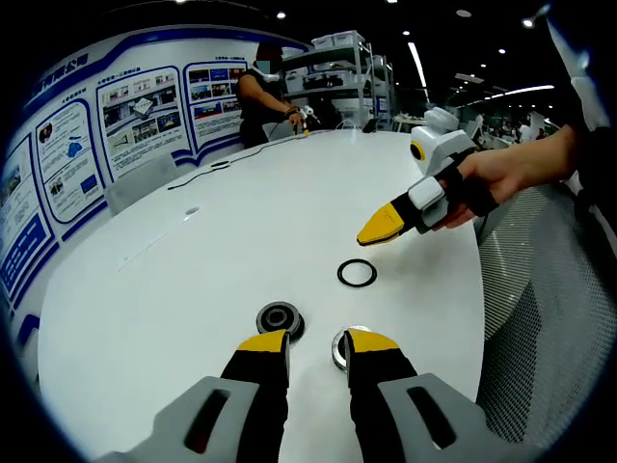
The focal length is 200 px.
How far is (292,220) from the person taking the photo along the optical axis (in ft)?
1.166

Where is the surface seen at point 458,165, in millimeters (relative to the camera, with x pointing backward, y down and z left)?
(-166, -75, -151)

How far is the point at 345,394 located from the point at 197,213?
1.554 ft

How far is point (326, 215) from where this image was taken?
1.177 feet

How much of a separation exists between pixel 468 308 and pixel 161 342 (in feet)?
1.150

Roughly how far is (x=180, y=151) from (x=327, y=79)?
1.889 metres

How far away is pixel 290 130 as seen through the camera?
1.496 m

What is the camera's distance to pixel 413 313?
18.1cm

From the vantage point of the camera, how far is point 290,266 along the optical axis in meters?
0.259

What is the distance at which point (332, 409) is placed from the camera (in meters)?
0.116

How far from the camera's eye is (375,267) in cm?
24.1

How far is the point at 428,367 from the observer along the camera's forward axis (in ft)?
0.427

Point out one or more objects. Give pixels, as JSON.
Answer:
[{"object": "wall posters", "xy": [146, 97]}]

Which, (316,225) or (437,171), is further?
(316,225)

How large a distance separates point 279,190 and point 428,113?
375mm

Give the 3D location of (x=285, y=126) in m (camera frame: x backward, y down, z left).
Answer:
(-1.455, -0.877, 0.226)

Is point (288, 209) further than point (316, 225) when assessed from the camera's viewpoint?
Yes

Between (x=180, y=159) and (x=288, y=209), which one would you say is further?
(x=180, y=159)
